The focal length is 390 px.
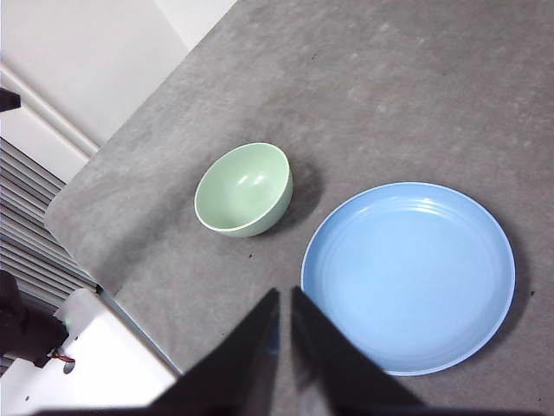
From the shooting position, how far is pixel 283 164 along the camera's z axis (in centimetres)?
48.4

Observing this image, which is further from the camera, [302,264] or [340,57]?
[340,57]

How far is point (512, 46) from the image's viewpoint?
1.628 feet

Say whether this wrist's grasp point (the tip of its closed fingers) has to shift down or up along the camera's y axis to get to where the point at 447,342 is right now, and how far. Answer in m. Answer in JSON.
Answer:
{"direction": "down", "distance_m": 0.090}

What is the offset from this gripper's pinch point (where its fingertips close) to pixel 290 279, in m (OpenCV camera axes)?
(0.006, 0.053, 0.322)

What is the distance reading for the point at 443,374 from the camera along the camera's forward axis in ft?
1.11

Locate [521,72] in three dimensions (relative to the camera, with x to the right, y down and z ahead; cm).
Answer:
(28.4, -16.1, 46.9)

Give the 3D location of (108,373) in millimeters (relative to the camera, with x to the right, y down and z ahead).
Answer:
(-211, 202, 473)

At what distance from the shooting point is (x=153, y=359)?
461 mm

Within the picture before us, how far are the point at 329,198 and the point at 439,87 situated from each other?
207 millimetres

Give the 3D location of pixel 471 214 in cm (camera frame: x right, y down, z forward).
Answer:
(18.3, 0.7, 38.3)

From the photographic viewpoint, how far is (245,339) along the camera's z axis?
0.292 feet

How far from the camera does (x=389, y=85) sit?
54.8 cm

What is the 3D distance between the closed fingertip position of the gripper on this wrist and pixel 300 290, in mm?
11

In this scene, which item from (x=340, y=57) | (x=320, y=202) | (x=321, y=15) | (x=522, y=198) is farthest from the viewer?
(x=321, y=15)

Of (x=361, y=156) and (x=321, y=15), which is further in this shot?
(x=321, y=15)

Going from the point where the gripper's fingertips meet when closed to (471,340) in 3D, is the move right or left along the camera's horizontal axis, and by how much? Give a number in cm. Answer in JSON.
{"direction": "right", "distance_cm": 15.7}

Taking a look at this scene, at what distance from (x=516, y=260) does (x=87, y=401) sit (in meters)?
0.49

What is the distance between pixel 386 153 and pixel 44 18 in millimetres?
1180

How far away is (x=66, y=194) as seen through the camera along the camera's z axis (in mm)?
744

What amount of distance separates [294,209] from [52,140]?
3.848 feet

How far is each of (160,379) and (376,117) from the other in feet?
1.38

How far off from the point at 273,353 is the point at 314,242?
0.33m

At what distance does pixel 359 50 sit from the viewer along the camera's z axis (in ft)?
2.03

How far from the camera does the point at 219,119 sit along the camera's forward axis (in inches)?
26.51

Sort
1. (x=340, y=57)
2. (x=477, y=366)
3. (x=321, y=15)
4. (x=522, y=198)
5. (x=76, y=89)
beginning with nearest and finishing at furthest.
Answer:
(x=477, y=366) < (x=522, y=198) < (x=340, y=57) < (x=321, y=15) < (x=76, y=89)

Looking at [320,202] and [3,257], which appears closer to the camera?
[320,202]
